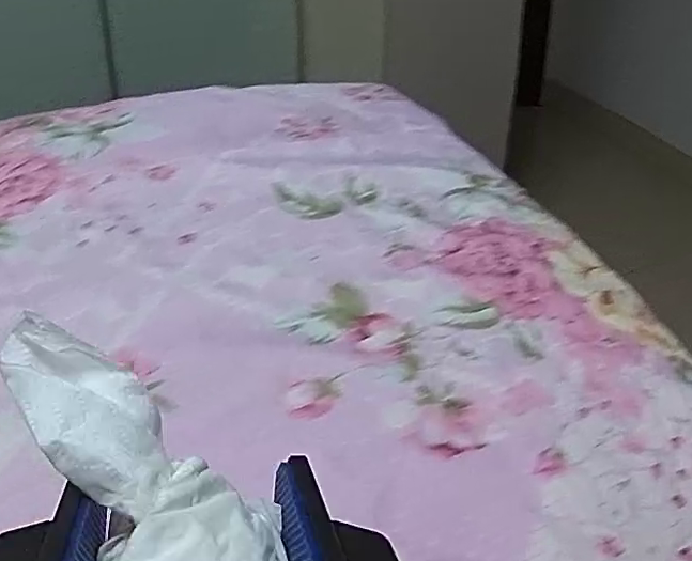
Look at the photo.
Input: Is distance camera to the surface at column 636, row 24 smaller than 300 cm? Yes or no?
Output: Yes
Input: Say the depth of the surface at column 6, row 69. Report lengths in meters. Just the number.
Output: 0.976
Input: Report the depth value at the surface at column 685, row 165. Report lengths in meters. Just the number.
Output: 2.039
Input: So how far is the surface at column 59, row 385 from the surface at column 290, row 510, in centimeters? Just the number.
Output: 4.3
